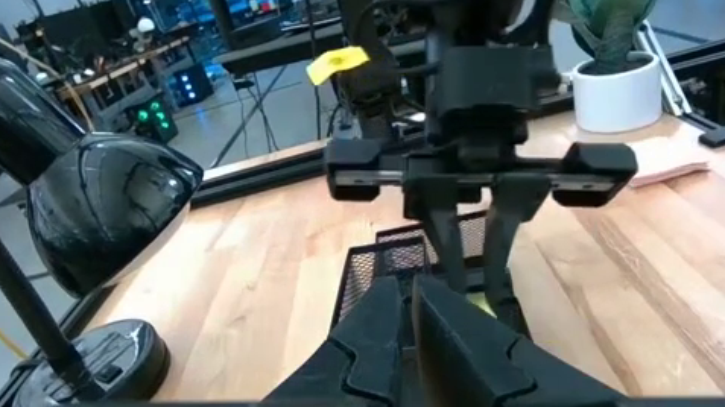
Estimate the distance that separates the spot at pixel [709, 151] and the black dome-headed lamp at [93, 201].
The Euclidean distance from the spot at pixel [709, 151] to the black dome-headed lamp at [93, 201] measures 0.570 m.
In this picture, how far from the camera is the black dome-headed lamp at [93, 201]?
The depth of the black dome-headed lamp at [93, 201] is 0.325 m.
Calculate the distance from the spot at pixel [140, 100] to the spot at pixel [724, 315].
Between the spot at pixel [140, 100] and the spot at pixel [724, 315], the distance is 5.329 m.
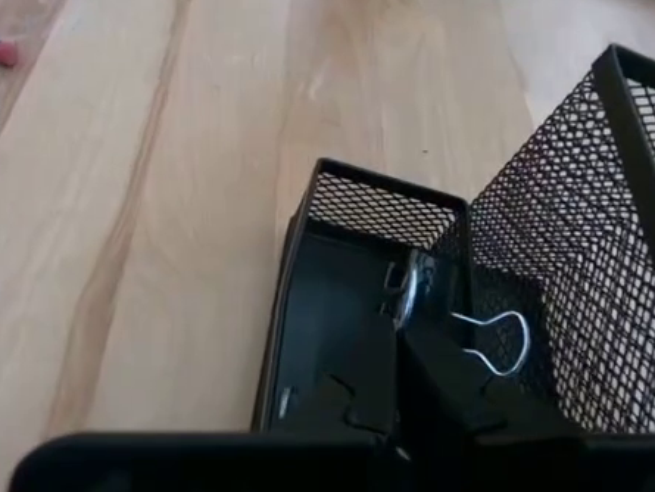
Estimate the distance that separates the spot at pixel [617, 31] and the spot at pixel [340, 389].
The Euclidean distance from the spot at pixel [617, 31] to the spot at pixel [340, 389] measures 0.400 m.
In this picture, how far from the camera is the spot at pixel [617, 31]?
The depth of the spot at pixel [617, 31] is 0.352 m.
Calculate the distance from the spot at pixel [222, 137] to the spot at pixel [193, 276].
Between the spot at pixel [222, 137] and the spot at pixel [193, 276], the distance is 0.060 m.
